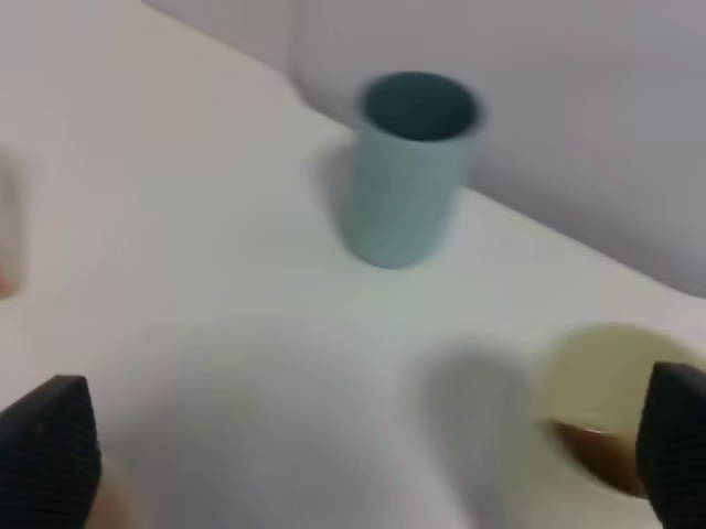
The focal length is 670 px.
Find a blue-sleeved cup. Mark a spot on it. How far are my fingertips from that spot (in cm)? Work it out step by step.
Where the fingertips would meet: at (369, 432), depth ≈ 12.0 cm
Blue-sleeved cup: at (420, 120), depth ≈ 39.7 cm
Forward = object depth - fingertip depth = 39.7 - 12.0 = 27.7 cm
Right of the fingertips ≈ 3.6 cm
Down from the fingertips ≈ -11.5 cm
Distance = sqrt(forward^2 + right^2 + down^2) = sqrt(27.7^2 + 3.6^2 + (-11.5)^2) = 30.2 cm
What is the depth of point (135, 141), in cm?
48.2
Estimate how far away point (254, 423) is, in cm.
33.0
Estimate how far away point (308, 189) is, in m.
0.469
